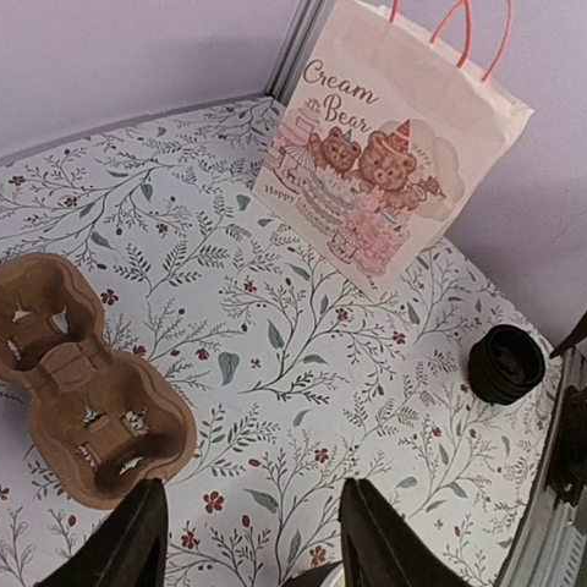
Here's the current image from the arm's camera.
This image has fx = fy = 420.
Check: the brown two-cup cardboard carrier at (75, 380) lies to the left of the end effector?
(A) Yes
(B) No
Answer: (A)
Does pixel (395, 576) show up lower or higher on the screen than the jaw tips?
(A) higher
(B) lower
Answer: (B)
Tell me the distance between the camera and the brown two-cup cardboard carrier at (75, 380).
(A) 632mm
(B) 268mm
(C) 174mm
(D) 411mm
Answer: (B)
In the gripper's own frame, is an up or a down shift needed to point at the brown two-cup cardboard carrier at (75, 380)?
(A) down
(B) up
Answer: (A)
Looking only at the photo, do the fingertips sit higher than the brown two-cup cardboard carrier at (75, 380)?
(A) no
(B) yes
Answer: (A)
